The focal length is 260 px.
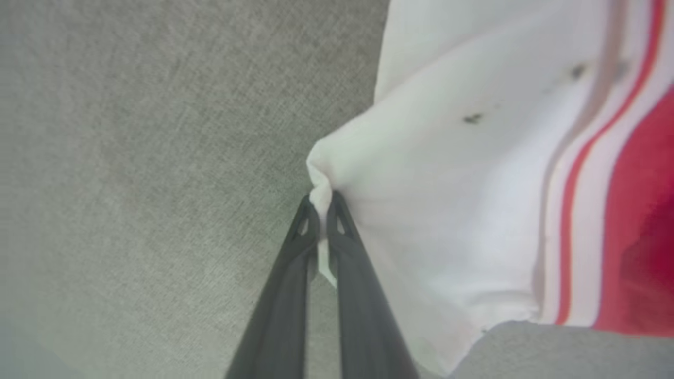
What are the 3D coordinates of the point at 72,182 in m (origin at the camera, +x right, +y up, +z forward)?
(-0.132, -0.001, 0.121)

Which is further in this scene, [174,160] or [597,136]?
[174,160]

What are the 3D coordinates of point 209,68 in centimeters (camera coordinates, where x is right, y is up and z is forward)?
(-4.4, 3.8, 8.6)

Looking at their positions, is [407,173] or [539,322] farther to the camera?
[539,322]

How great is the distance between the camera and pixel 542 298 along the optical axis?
99 mm

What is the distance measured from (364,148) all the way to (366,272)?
0.041 meters

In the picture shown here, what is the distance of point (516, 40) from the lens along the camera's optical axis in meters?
0.068

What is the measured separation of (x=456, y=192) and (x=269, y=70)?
0.075m

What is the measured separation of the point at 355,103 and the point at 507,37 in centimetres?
4.5

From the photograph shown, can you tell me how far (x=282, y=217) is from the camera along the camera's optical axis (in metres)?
0.106

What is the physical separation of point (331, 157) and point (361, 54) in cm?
3.4

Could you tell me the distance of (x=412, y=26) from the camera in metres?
0.071

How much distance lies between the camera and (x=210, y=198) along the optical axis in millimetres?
108

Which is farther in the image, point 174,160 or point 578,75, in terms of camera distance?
point 174,160

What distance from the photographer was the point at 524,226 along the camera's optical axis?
0.090 metres

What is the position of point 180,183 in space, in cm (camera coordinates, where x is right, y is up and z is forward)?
(-6.7, -0.1, 10.8)

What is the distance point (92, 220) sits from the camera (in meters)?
0.129

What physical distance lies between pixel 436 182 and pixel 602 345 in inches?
4.96

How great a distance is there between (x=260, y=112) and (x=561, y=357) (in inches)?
7.18

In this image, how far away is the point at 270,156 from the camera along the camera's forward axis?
9.6 centimetres

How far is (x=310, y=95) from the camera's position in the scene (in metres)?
0.084
